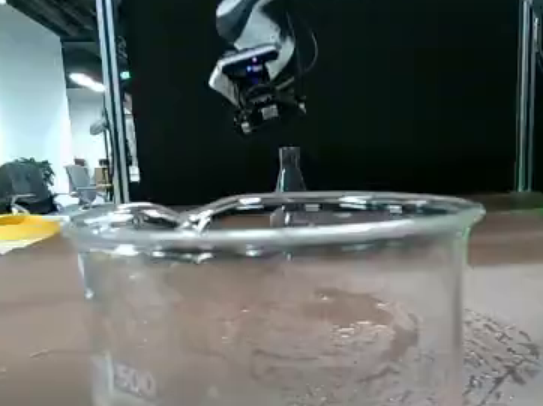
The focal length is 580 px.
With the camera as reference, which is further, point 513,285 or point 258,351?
point 513,285

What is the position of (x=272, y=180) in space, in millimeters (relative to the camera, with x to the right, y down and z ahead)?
(5, -61, 1719)

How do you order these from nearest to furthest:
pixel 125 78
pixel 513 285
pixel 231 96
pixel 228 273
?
pixel 228 273 < pixel 513 285 < pixel 231 96 < pixel 125 78

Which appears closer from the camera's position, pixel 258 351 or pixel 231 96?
pixel 258 351

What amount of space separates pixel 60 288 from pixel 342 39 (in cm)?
125.8

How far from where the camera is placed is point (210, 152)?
5.619ft

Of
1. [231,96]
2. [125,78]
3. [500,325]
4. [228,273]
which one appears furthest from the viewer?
[125,78]

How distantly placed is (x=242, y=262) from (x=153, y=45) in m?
1.662

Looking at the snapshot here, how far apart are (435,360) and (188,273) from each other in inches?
2.33

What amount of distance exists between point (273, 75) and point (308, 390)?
835 millimetres

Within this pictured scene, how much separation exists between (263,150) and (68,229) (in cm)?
159.2

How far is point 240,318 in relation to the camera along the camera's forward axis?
118 mm

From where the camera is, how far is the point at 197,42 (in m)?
1.690

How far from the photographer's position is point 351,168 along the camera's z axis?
1718mm

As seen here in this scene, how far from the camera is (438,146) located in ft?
5.626

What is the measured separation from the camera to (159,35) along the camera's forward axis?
168.8 centimetres

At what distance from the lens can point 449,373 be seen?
0.133m

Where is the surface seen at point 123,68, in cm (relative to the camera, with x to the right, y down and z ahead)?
(-39.9, -36.2, 167.7)

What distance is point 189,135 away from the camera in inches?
67.32

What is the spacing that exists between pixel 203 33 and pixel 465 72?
2.468 feet

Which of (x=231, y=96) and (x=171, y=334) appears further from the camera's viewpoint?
(x=231, y=96)

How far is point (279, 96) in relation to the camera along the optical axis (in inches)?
36.48

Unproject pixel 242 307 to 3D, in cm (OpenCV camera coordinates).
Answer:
(-0.6, 2.1, 11.8)
